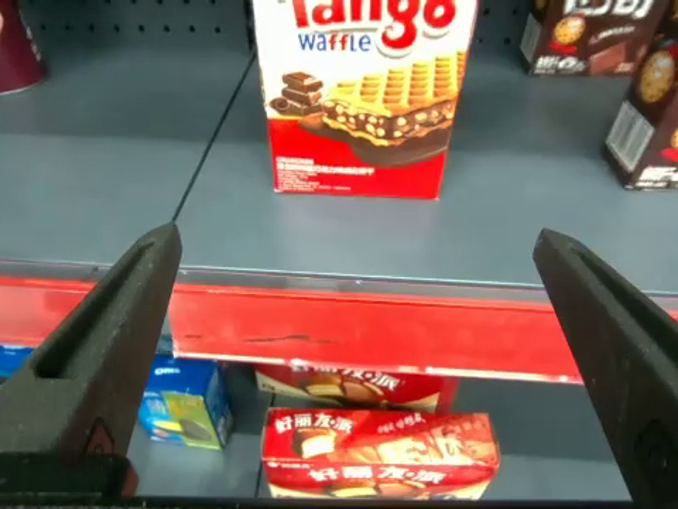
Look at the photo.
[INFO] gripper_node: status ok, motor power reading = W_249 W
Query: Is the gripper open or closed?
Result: The gripper is open.
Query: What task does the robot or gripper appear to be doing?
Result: It seems to be picking up or placing packaged snacks on a shelf.
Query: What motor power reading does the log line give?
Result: The log line gives a motor power reading of W_249 W.
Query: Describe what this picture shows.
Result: A gripper with two dark fingers faces grey store shelves with a red edge strip, holding boxes of packaged snacks such as a red and white Tango waffle box and red boxes with Chinese writing.
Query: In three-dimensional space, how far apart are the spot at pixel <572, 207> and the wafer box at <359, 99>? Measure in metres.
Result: 0.136 metres
